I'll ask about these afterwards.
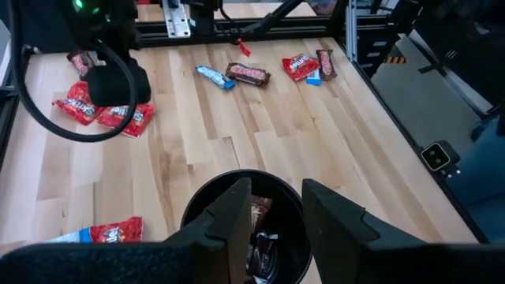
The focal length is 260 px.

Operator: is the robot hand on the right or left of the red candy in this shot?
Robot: right
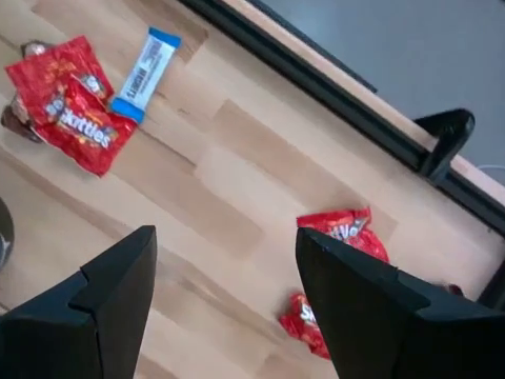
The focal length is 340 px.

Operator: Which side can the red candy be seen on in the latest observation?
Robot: left
